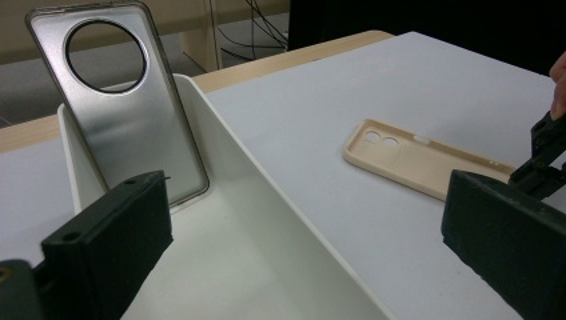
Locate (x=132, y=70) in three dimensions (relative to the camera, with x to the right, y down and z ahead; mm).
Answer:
(-1006, -610, 1946)

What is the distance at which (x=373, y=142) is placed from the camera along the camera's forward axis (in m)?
0.33

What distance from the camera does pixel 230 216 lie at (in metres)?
0.25

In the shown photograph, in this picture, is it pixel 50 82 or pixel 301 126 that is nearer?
pixel 301 126

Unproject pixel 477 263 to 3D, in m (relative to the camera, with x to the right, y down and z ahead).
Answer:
(0.055, 0.029, 0.080)

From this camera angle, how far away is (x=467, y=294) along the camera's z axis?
8.04 inches

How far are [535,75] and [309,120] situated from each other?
0.42m

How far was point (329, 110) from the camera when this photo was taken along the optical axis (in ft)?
1.26

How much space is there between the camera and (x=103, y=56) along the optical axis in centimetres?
210.3

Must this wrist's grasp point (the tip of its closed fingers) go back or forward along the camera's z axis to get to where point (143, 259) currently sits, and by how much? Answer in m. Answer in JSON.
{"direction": "back", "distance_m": 0.035}

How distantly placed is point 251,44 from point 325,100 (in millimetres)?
1967

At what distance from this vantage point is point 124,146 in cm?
22.6

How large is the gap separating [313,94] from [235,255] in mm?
270

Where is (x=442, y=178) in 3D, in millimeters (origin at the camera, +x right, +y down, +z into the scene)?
(164, 18, 293)

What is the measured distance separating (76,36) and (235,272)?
157.4 centimetres

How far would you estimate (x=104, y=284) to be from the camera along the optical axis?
0.06 metres

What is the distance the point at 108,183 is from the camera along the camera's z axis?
22.3cm

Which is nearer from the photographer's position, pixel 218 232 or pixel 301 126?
pixel 218 232

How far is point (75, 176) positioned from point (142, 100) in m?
0.09

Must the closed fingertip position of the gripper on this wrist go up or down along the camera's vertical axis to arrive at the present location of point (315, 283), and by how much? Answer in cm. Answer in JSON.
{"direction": "down", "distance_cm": 5.8}

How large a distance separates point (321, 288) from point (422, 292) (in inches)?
4.02

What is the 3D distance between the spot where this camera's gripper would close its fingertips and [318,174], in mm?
183

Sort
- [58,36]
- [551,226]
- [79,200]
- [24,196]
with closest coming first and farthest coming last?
1. [551,226]
2. [79,200]
3. [58,36]
4. [24,196]

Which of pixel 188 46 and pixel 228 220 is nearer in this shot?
pixel 228 220

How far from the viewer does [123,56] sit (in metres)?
2.11

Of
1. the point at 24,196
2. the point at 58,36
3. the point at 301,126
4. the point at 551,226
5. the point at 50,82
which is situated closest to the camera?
the point at 551,226

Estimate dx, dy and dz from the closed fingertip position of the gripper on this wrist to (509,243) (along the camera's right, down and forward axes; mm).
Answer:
(45, 14, -43)
